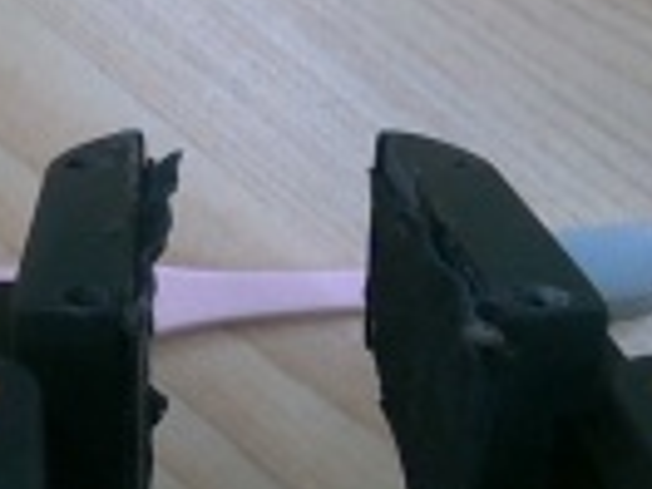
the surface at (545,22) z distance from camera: 6.5 in
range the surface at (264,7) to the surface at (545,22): 1.7 in
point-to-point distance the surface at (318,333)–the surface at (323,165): 1.0 in
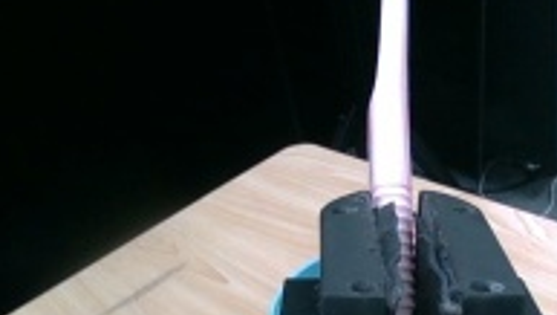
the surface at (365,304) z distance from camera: 2.9 in
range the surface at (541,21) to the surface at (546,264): 43.8 in
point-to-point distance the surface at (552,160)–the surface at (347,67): 23.0 in
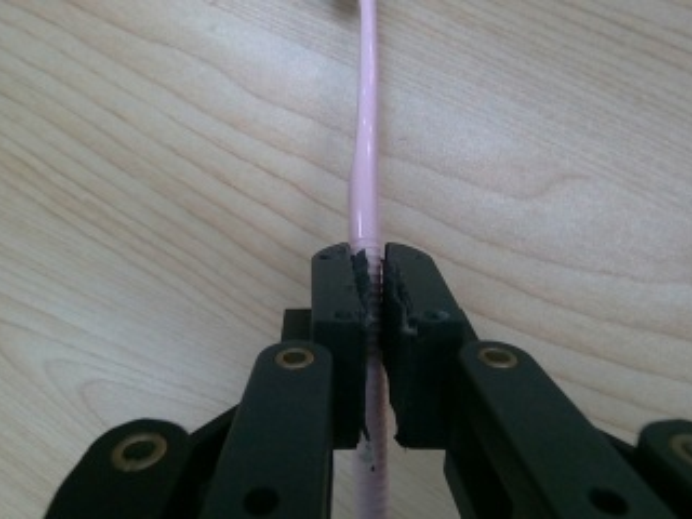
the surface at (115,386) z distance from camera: 6.0 in
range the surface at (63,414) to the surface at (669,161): 7.9 in
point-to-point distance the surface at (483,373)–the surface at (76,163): 5.8 in
